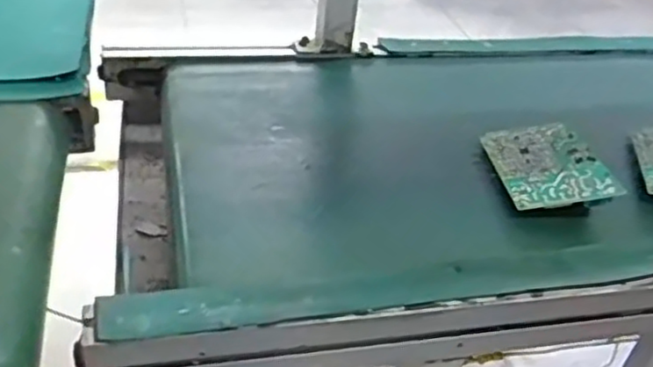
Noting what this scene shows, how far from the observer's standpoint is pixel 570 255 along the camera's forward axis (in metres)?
0.569

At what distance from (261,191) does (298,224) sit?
0.196ft

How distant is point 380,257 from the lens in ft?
1.807

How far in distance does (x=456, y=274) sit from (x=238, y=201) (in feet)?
0.676

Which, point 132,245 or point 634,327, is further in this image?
point 132,245

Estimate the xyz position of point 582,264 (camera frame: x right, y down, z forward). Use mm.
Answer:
(211, 67, 561)

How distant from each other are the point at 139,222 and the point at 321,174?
0.240m

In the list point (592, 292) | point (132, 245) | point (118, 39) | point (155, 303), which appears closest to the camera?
point (155, 303)

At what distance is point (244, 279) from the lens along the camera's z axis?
0.513 meters

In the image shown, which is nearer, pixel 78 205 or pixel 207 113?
pixel 207 113

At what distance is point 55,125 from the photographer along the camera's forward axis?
0.734 metres

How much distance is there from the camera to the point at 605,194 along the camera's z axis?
0.612 meters

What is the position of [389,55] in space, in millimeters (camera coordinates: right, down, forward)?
(80, -162, 864)

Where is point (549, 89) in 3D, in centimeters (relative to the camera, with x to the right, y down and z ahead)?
(28.3, -11.9, 86.3)

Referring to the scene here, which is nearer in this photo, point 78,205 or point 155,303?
point 155,303

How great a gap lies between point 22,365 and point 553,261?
41.6cm

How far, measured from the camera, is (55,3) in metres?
0.869

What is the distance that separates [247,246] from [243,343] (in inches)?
3.78

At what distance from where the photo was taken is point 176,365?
1.588 feet

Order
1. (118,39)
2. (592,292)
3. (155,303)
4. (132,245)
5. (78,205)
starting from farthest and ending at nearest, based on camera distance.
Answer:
(118,39)
(78,205)
(132,245)
(592,292)
(155,303)

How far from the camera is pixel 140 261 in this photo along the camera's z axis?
714 mm

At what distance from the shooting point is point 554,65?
2.960 ft

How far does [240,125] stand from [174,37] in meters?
2.092
